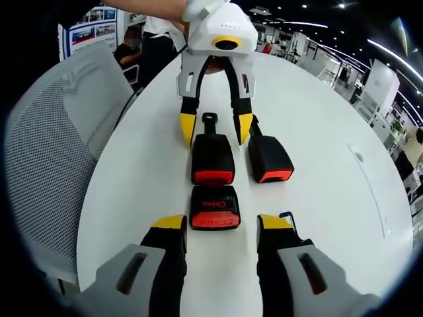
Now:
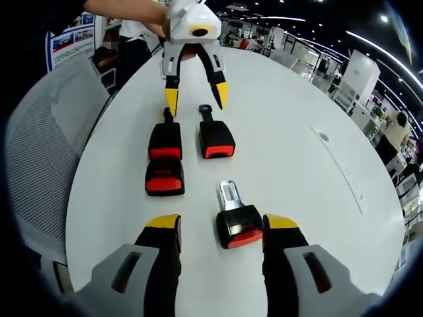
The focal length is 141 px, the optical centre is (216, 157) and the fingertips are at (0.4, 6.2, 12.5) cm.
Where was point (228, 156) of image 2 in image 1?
[282, 180]
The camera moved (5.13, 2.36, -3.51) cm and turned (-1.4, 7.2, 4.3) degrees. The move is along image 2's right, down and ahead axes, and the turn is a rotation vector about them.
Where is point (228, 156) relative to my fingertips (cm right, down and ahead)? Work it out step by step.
Same point in image 1: (282, 180)
Lens distortion: too large to triangulate
Estimated depth ≈ 22.2 cm
Right of the camera = (x - centre x) · depth / focal length = (228 - 216) · 22.2 / 141 = 1.9 cm
Down from the camera = (y - centre y) · depth / focal length = (156 - 157) · 22.2 / 141 = -0.2 cm
Offset = (right, down, depth) - fingertips = (1.9, -0.2, 22.2) - (0.4, 6.2, 12.5) = (1.5, -6.4, 9.7) cm
Would closing now pinch that exact spot? no
